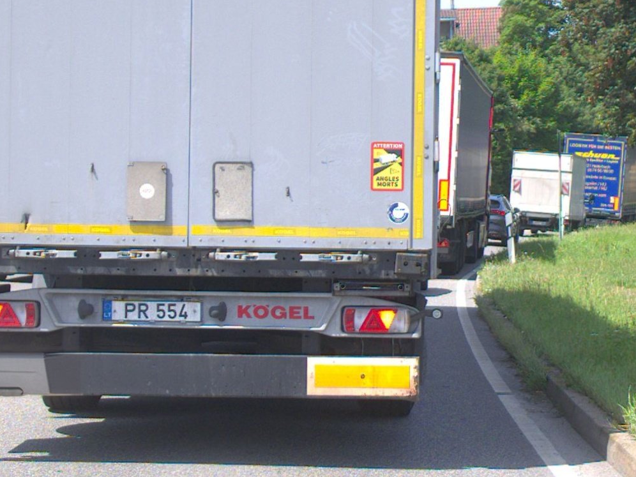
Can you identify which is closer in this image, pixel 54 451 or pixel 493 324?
pixel 54 451

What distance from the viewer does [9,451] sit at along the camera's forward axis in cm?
1184

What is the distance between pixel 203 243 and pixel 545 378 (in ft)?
17.8

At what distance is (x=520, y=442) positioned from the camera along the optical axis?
12.9 metres

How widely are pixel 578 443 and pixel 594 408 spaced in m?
0.62

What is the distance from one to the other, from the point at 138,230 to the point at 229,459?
4.53ft

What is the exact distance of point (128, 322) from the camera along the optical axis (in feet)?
37.5

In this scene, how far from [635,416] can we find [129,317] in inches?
120

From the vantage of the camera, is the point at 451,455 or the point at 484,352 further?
the point at 484,352

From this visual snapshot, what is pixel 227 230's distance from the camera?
442 inches

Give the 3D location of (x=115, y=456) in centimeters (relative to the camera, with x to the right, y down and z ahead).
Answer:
(-109, 116, 1175)

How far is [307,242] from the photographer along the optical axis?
1116 centimetres

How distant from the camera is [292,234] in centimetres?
1117

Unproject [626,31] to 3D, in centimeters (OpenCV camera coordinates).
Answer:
(653, -436, 4644)

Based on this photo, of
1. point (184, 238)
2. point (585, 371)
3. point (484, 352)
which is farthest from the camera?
point (484, 352)

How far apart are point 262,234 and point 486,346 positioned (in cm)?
971

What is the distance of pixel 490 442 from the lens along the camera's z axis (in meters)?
12.9

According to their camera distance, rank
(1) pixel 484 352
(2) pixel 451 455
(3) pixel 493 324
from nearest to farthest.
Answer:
(2) pixel 451 455 < (1) pixel 484 352 < (3) pixel 493 324

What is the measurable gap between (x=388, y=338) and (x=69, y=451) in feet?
8.41

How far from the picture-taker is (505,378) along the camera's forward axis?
1714cm

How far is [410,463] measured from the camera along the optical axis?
11.6 meters

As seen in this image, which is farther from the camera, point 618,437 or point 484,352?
point 484,352

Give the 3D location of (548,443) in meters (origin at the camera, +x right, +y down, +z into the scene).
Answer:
(1.35, 1.19, 12.85)
